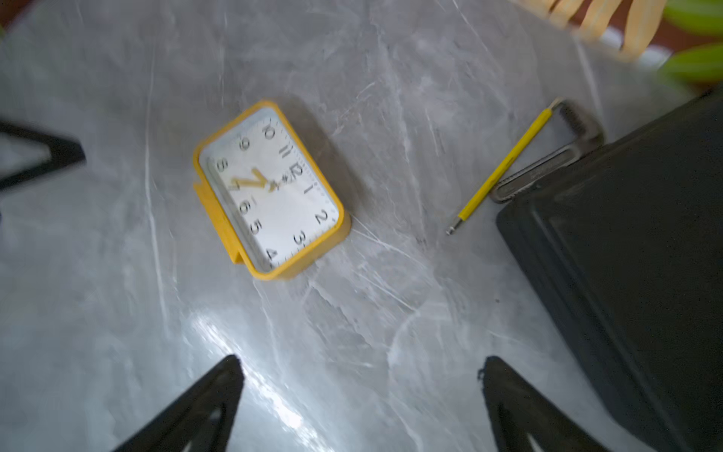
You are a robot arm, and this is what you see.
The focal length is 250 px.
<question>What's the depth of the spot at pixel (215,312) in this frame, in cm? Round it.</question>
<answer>26 cm</answer>
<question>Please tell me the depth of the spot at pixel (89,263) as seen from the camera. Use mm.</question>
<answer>278 mm</answer>
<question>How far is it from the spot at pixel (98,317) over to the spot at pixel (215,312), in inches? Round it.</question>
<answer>5 in</answer>
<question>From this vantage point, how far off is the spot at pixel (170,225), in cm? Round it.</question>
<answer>28 cm</answer>
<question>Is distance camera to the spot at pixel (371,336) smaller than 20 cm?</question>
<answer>no</answer>
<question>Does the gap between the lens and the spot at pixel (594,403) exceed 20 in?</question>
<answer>no</answer>
